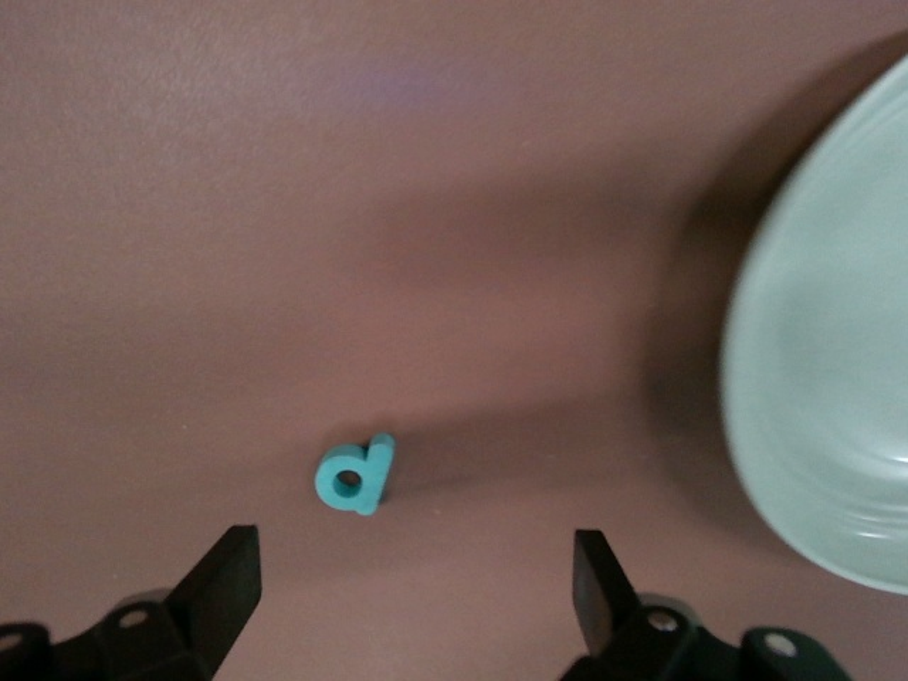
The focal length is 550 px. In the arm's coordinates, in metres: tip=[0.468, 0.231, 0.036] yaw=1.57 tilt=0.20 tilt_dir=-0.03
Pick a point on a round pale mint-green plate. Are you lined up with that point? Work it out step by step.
Round pale mint-green plate: at (815, 348)
Where the gripper would land: (427, 466)
Error right in the picture ≈ 0.132 m
Error up in the picture ≈ 0.048 m
Picture right, in the arm's axes = (cos(yaw), sin(yaw)) = (cos(1.57), sin(1.57)) = (0.001, 1.000)
Picture up, in the arm's axes = (-sin(yaw), cos(yaw)) = (-1.000, 0.001)
Move = error right * picture right + error up * picture up = 0.132 * (0.001, 1.000) + 0.048 * (-1.000, 0.001) = (-0.048, 0.132) m
New position = tip + move = (0.468, 0.231) + (-0.048, 0.132) = (0.420, 0.363) m
Length of the move = sqrt((-0.048)^2 + 0.132^2) = 0.140 m
Lined up (within 0.02 m)? 0.140 >= 0.02, so no
